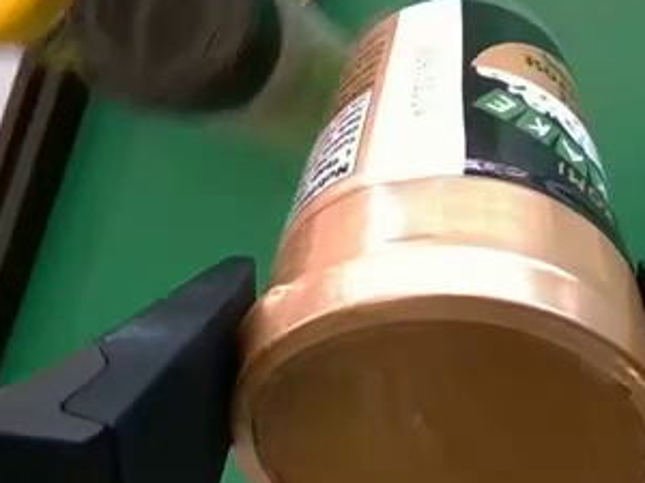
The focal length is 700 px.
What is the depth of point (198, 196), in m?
0.255
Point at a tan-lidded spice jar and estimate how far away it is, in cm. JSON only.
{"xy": [437, 213], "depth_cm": 9.1}
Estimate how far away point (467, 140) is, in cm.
10.5
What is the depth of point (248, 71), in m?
0.150
